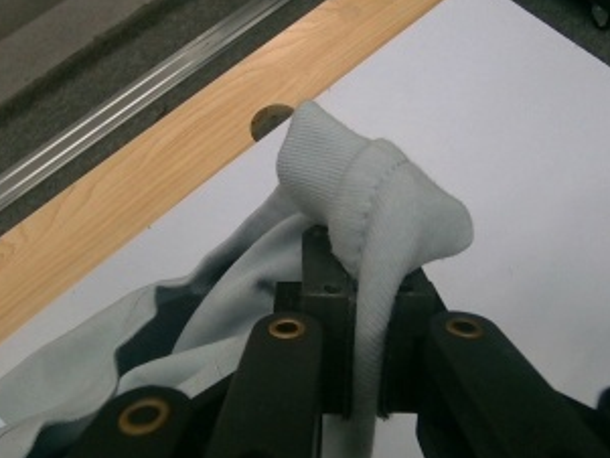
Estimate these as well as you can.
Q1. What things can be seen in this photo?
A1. A black gripper, pale grey fabric with dark patches, a white surface, a wood-grain strip, a metal strip and dark grey carpet-like flooring are in view.

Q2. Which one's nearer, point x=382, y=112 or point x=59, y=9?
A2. point x=382, y=112

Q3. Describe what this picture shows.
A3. A black gripper pinches a pale grey, ribbed-edged piece of clothing above a white surface, with a wood-grain strip running diagonally behind it.

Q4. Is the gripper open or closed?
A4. The gripper is closed on a piece of fabric.

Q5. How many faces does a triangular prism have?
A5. A triangular prism has five faces.

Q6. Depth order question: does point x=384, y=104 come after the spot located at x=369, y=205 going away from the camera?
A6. Yes

